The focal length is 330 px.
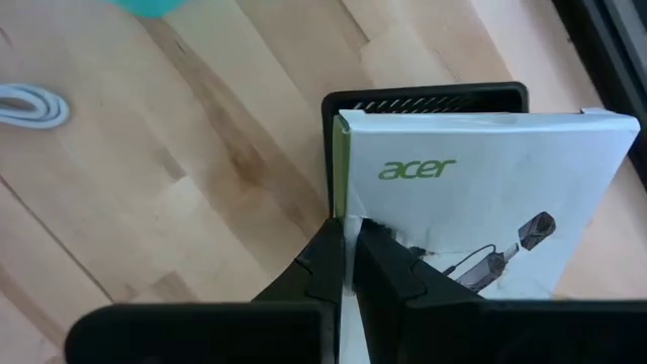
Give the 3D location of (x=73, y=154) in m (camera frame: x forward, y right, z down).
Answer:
(0.196, -0.149, -0.016)

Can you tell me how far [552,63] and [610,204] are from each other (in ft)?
0.400

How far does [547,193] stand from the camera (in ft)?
0.347

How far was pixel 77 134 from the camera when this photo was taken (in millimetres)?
196

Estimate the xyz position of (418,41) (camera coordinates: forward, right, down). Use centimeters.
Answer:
(22.1, 6.5, -9.4)

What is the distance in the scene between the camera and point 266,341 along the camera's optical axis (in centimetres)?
3.5

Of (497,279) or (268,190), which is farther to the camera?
(268,190)

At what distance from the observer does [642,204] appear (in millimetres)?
262

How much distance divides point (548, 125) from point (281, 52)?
159 mm

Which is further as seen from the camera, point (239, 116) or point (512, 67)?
point (512, 67)

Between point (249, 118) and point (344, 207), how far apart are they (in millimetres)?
132

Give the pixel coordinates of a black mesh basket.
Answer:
(425,96)

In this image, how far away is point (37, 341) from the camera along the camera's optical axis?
0.672 ft

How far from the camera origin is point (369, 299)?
0.081 meters

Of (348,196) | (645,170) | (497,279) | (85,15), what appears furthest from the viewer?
(645,170)

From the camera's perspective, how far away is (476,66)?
9.00 inches

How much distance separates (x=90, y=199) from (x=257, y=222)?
0.335 feet

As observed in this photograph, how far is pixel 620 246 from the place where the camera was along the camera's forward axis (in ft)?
0.863
